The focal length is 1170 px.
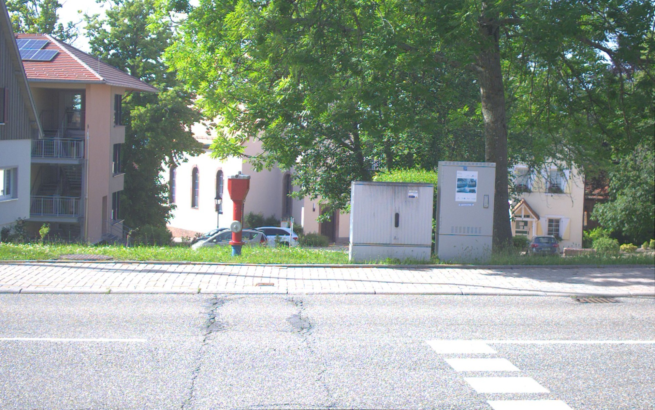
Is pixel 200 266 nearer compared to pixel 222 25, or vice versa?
pixel 200 266

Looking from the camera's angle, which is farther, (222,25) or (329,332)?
(222,25)

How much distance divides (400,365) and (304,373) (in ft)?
2.63

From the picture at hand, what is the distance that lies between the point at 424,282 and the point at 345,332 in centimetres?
384

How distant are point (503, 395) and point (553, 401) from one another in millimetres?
350

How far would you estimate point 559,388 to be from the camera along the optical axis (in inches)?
324

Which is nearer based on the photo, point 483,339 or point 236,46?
point 483,339

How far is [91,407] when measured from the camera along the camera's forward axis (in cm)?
736

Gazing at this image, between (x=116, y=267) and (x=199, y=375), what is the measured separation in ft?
22.8

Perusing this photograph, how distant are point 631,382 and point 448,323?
3.01 meters

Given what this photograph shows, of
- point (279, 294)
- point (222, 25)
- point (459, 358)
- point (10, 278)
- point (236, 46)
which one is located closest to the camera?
point (459, 358)

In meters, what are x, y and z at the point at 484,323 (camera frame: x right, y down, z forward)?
(1.54, 1.18, 11.31)

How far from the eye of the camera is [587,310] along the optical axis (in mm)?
12530

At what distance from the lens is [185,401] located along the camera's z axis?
7701mm

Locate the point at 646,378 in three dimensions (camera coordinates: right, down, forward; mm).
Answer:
(2378, 1305, 8639)

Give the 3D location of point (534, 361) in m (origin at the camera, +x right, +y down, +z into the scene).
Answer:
(1.68, 1.28, 9.38)

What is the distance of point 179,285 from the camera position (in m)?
13.8

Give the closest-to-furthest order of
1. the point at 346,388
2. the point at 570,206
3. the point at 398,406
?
the point at 398,406, the point at 346,388, the point at 570,206

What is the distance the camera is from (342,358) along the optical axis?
9419 millimetres

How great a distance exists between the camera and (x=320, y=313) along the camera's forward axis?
1178 centimetres

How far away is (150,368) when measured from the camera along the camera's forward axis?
8758 millimetres

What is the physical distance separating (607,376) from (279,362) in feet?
8.19

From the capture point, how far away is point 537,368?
8990 millimetres
